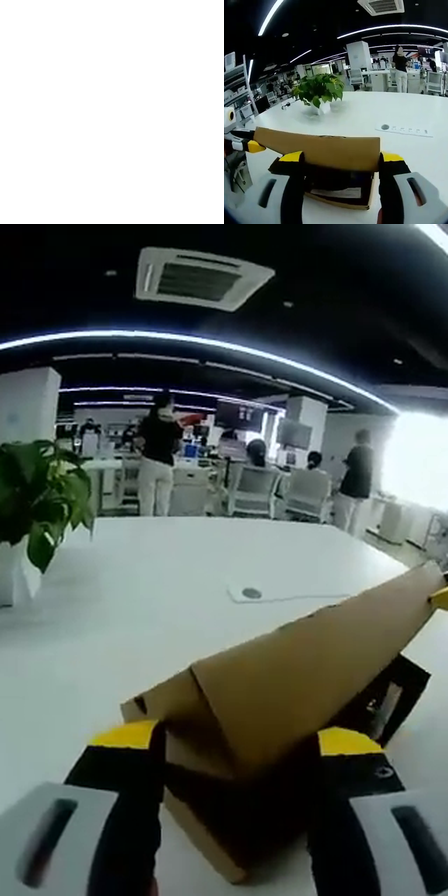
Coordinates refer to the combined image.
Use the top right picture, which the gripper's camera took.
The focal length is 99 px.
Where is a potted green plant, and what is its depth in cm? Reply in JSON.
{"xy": [317, 91], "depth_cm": 59.2}
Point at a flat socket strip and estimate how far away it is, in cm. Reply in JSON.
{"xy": [403, 128], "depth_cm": 38.7}
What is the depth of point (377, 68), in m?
4.757
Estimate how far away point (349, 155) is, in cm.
9.7
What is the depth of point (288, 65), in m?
5.565
